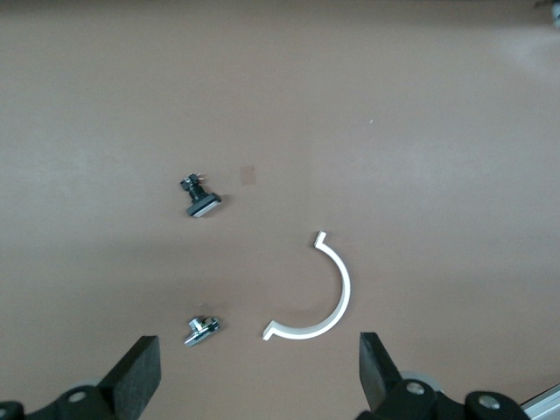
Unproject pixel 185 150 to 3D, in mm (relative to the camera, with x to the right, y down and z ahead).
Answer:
(-159, -102, 550)

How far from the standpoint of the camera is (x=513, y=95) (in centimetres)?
54.5

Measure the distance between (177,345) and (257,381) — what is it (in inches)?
5.80

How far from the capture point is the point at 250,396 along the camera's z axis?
564 mm

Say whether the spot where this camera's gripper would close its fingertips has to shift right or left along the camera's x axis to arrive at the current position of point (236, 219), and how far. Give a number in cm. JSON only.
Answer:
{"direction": "left", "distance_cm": 6.5}

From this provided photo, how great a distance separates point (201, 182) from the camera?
0.552 m

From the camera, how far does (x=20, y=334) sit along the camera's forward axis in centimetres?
56.0

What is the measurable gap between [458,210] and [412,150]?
0.407 ft

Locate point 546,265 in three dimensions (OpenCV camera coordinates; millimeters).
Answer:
(434, 85, 553)

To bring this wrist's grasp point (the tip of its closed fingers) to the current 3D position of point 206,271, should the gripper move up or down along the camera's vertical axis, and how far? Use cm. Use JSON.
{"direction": "down", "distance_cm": 3.3}

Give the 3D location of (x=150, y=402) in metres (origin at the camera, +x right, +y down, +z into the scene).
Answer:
(-0.223, 0.318, 0.565)

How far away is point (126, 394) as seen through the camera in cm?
11.9

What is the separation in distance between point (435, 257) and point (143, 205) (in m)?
0.487

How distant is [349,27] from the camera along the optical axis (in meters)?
0.543

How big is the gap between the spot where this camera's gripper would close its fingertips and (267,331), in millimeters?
409

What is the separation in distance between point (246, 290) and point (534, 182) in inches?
19.83

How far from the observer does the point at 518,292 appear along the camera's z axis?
0.555 metres

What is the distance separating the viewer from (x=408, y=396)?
100 millimetres

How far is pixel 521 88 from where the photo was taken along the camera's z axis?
1.788 ft

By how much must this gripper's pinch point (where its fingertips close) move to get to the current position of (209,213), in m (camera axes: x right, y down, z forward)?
(-0.109, -0.063, 0.390)

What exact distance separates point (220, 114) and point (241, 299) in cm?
30.4

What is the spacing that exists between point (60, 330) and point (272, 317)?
35.4 cm
